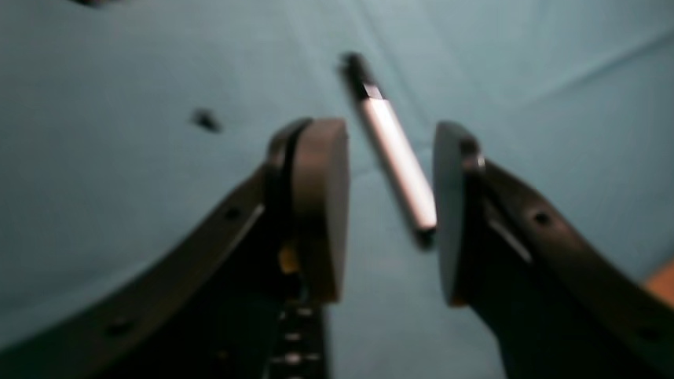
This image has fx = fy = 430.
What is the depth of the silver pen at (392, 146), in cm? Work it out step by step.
Physical size ≈ 15.3 cm
Edge pixels: (349, 52), (432, 232)
Size in the image = √((432 - 349)² + (232 - 52)²) = 198 px
Depth = focal length × physical size / size in the image = 430 × 15.3 / 198 = 33.2 cm
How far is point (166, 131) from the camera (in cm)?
27.4
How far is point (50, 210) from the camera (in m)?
0.236
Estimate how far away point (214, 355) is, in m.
0.068
